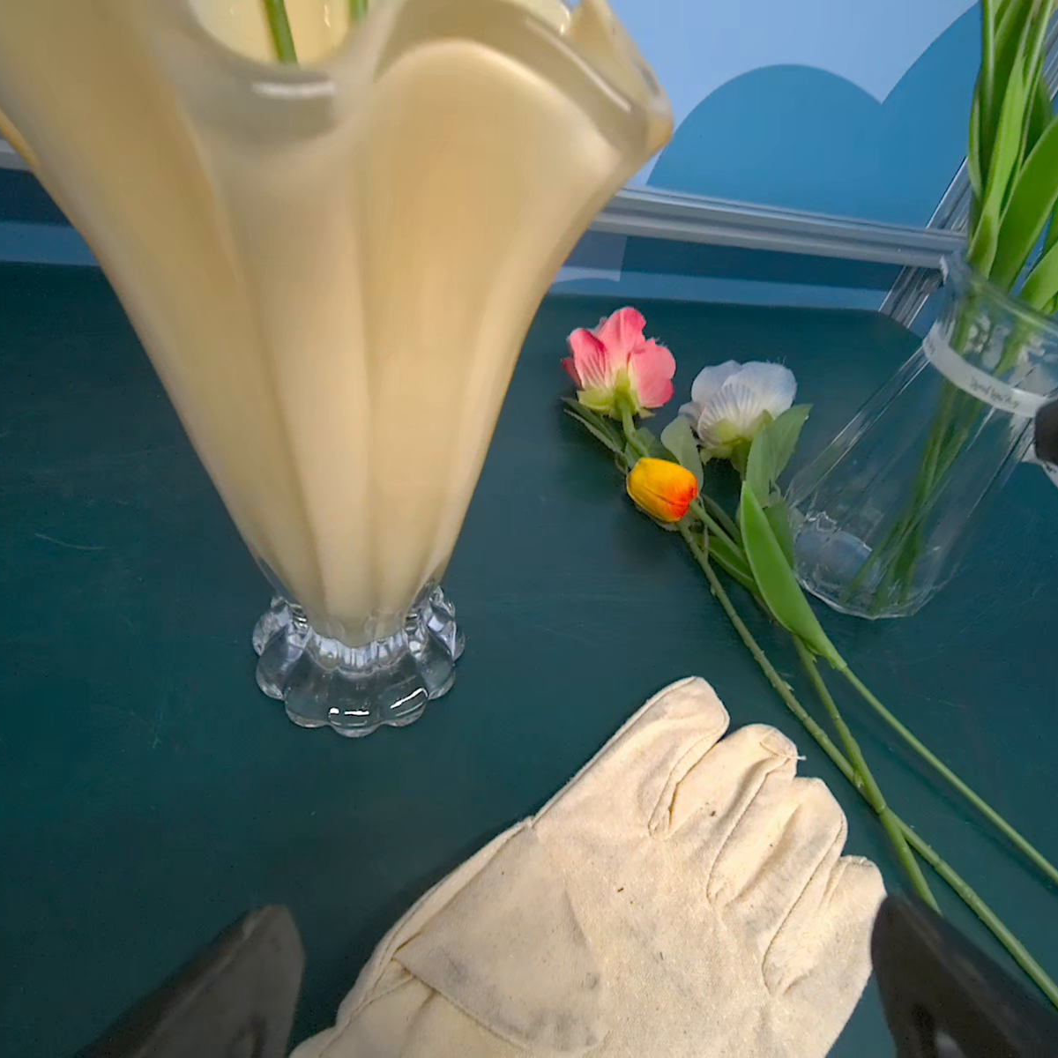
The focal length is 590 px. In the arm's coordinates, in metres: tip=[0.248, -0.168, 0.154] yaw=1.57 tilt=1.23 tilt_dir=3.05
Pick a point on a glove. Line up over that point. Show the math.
Glove: pixel (660, 920)
Spot straight below the gripper: (485, 1029)
Offset right in the picture ≈ 0.064 m
Offset up in the picture ≈ 0.035 m
Picture right, in the arm's axes = (cos(yaw), sin(yaw)) = (cos(1.57), sin(1.57)) = (0.001, 1.000)
Picture up, in the arm's axes = (-sin(yaw), cos(yaw)) = (-1.000, 0.001)
Move = offset right × picture right + offset up × picture up = 0.064 × (0.001, 1.000) + 0.035 × (-1.000, 0.001) = (-0.035, 0.064) m
Goal = tip + move = (0.248, -0.168) + (-0.035, 0.064) = (0.213, -0.104) m
Distance to move = √((-0.035)² + 0.064²) = 0.073 m
Lined up to begin with (within 0.02 m)? 0.073 ≥ 0.02, so no
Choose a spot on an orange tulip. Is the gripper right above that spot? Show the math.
Orange tulip: pixel (660, 482)
Spot straight below the gripper: (485, 1029)
Offset right in the picture ≈ 0.073 m
Offset up in the picture ≈ 0.251 m
Picture right, in the arm's axes = (cos(yaw), sin(yaw)) = (cos(1.57), sin(1.57)) = (0.001, 1.000)
Picture up, in the arm's axes = (-sin(yaw), cos(yaw)) = (-1.000, 0.001)
Move = offset right × picture right + offset up × picture up = 0.073 × (0.001, 1.000) + 0.251 × (-1.000, 0.001) = (-0.251, 0.073) m
Goal = tip + move = (0.248, -0.168) + (-0.251, 0.073) = (-0.003, -0.095) m
Distance to move = √((-0.251)² + 0.073²) = 0.261 m
Lined up (within 0.02 m)? 0.261 ≥ 0.02, so no
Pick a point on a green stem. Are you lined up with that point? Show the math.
Green stem: pixel (848, 674)
Spot straight below the gripper: (485, 1029)
Offset right in the picture ≈ 0.183 m
Offset up in the picture ≈ 0.155 m
Picture right, in the arm's axes = (cos(yaw), sin(yaw)) = (cos(1.57), sin(1.57)) = (0.001, 1.000)
Picture up, in the arm's axes = (-sin(yaw), cos(yaw)) = (-1.000, 0.001)
Move = offset right × picture right + offset up × picture up = 0.183 × (0.001, 1.000) + 0.155 × (-1.000, 0.001) = (-0.155, 0.183) m
Goal = tip + move = (0.248, -0.168) + (-0.155, 0.183) = (0.093, 0.015) m
Distance to move = √((-0.155)² + 0.183²) = 0.240 m
Lined up (within 0.02 m)? 0.240 ≥ 0.02, so no
